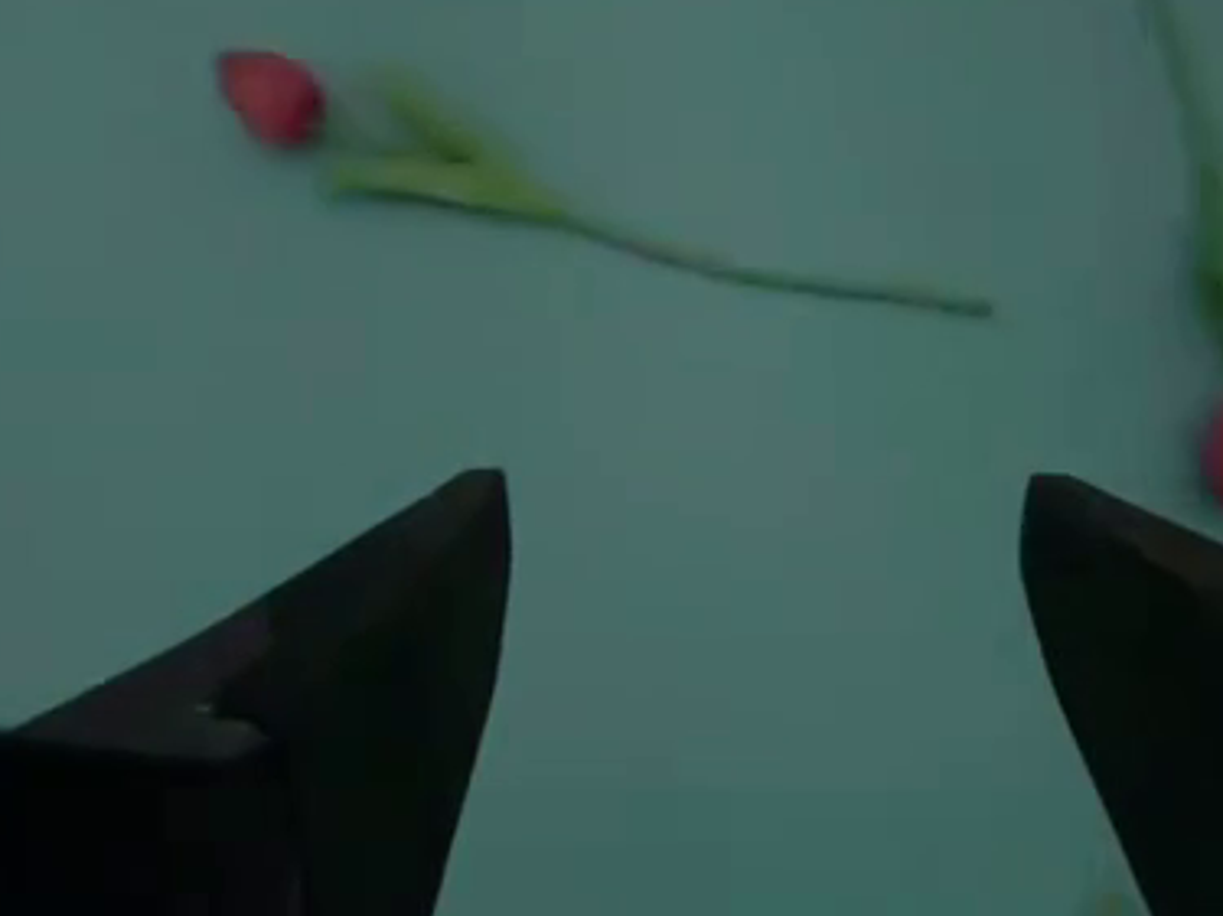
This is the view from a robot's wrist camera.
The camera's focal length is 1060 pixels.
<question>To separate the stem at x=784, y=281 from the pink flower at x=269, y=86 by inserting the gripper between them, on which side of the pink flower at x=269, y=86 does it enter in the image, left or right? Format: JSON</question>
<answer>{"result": "right"}</answer>
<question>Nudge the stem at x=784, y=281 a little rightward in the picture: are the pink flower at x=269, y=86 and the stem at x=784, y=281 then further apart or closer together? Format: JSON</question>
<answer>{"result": "further apart"}</answer>
